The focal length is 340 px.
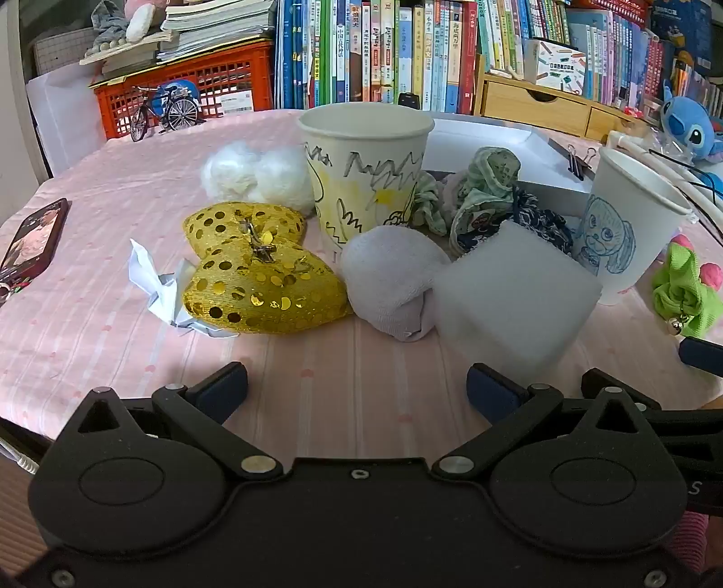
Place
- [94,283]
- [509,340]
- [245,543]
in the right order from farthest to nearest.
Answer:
[94,283], [509,340], [245,543]

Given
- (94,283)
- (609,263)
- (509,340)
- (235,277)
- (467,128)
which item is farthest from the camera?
(467,128)

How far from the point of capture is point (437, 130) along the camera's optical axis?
0.42m

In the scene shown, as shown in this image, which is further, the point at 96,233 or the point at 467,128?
the point at 467,128

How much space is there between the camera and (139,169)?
0.37 metres

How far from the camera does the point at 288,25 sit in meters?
0.44

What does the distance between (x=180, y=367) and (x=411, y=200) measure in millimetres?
160

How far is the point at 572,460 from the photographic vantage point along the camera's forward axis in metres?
0.05

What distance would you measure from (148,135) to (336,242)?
1.785ft

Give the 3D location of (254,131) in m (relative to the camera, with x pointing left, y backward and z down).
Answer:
(0.154, -0.443, -0.224)

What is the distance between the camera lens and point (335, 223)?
0.636ft

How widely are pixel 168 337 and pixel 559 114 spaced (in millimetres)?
717

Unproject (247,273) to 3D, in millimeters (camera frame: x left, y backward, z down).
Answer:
(52, -152, -5)

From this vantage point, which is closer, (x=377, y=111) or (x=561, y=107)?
(x=377, y=111)

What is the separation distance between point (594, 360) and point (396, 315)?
0.399ft

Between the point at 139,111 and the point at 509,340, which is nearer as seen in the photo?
the point at 509,340

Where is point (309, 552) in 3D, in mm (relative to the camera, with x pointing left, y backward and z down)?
(8, -40, 41)

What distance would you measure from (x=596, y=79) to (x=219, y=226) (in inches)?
29.89

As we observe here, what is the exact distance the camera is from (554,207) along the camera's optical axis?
25.0cm

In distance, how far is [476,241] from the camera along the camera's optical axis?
0.620 ft

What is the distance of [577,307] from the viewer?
0.12m

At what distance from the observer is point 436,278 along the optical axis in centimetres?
14.2

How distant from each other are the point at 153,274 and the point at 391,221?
133 mm
